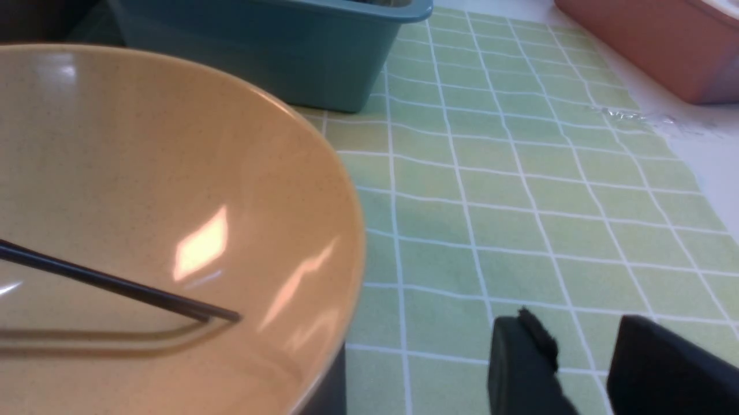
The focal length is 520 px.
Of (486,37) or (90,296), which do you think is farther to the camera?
(486,37)

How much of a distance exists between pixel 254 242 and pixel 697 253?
0.260 metres

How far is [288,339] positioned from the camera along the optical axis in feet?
0.668

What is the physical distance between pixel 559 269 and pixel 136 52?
0.237 metres

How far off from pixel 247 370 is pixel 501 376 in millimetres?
144

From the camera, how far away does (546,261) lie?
295mm

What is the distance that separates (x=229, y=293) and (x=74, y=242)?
0.073 meters

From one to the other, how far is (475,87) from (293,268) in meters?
0.279

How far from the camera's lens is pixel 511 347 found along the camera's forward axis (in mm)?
95

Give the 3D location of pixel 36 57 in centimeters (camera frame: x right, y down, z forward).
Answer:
(-14.3, -6.7, 21.9)

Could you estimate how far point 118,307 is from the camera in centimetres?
23.2

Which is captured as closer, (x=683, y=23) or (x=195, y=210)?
(x=195, y=210)

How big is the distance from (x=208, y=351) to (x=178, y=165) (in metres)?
0.086

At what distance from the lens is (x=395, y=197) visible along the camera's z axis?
31.8 centimetres

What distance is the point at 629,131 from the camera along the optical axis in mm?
411

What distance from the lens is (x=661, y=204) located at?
0.347 metres

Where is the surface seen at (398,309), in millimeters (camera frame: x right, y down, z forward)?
(9, 45, 257)

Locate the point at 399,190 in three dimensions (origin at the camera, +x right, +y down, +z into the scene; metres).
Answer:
(0.012, -0.017, 0.323)

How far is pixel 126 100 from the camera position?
231mm

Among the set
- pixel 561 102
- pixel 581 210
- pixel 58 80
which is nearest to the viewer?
pixel 58 80

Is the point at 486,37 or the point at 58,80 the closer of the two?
the point at 58,80

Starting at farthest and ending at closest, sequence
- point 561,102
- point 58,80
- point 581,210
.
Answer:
point 561,102, point 581,210, point 58,80

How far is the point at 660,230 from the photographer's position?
32.7 cm
